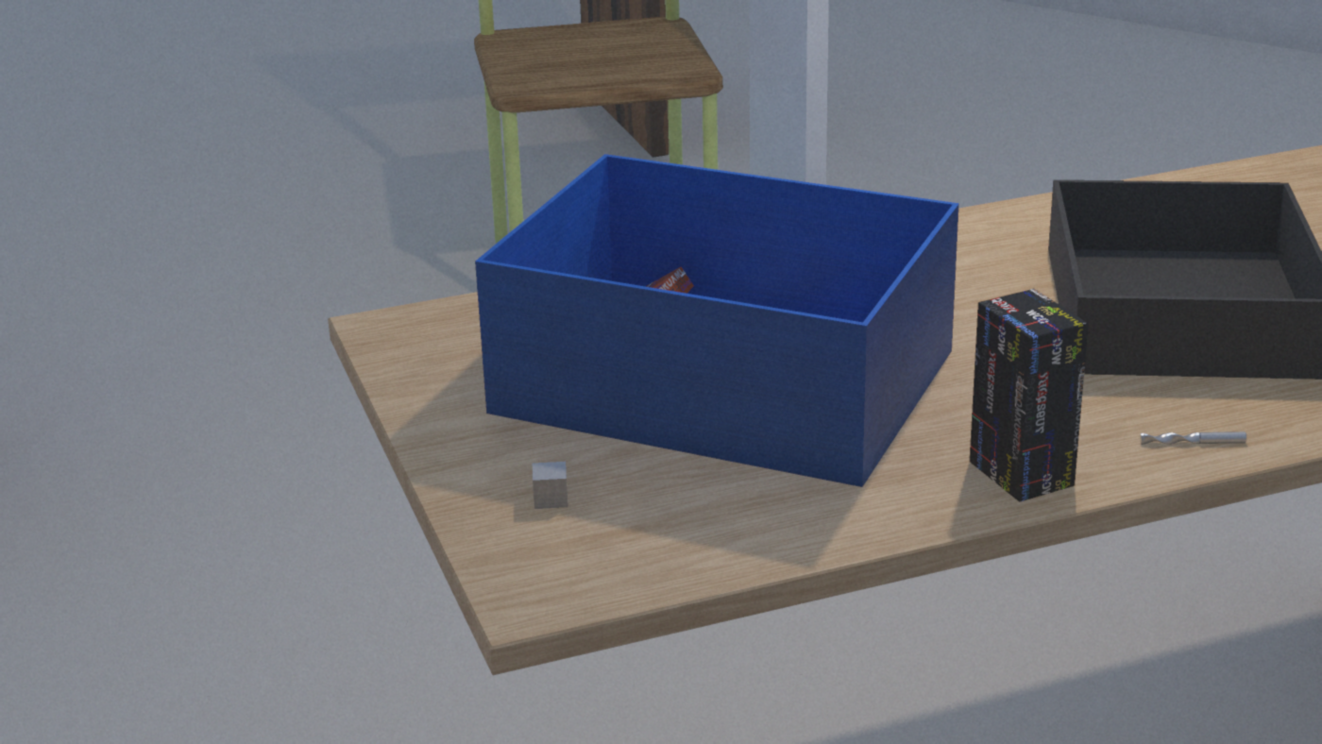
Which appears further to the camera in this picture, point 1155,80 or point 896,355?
point 1155,80

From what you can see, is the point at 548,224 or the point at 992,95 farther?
the point at 992,95

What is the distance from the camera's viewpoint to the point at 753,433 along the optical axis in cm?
189.1

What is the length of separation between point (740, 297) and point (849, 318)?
12.6 cm

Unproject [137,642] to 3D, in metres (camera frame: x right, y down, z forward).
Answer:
(-0.779, 0.403, 2.953)

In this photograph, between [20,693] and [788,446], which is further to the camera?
[20,693]

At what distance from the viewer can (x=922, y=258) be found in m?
1.93

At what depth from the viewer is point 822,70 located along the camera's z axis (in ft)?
11.07

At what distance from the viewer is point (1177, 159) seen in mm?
4533

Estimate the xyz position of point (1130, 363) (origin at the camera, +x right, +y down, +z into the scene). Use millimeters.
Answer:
(484, -9, 2045)

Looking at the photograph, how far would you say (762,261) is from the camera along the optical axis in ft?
7.05

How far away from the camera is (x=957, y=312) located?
2.19 meters

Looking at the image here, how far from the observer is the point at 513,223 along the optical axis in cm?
377.9

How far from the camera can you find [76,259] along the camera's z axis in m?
4.19

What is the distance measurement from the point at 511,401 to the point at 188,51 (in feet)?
12.13

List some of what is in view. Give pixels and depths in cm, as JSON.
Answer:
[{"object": "bin", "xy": [1189, 261], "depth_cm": 228.7}]

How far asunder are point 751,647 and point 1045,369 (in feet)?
3.98

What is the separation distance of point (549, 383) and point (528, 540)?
21.6 centimetres
